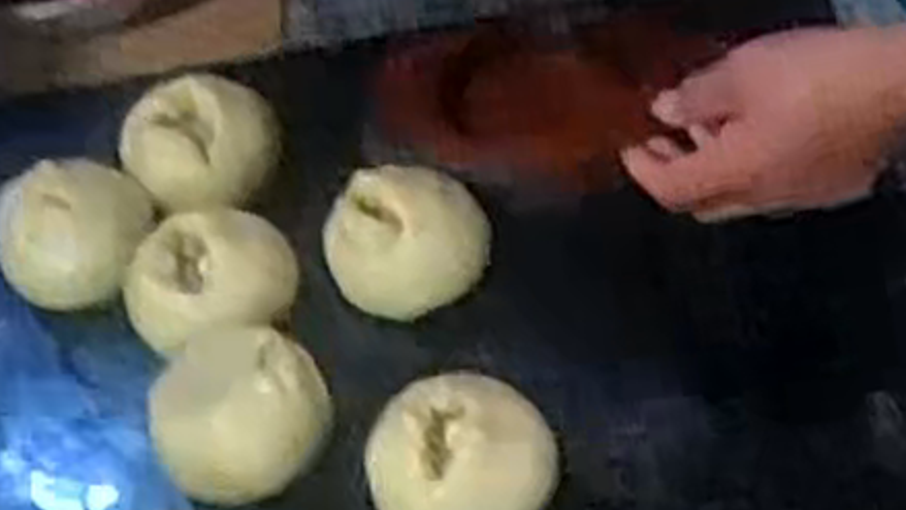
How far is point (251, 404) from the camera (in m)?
0.68
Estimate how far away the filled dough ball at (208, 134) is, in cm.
83.5
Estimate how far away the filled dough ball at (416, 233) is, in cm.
76.7
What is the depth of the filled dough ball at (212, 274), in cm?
76.5
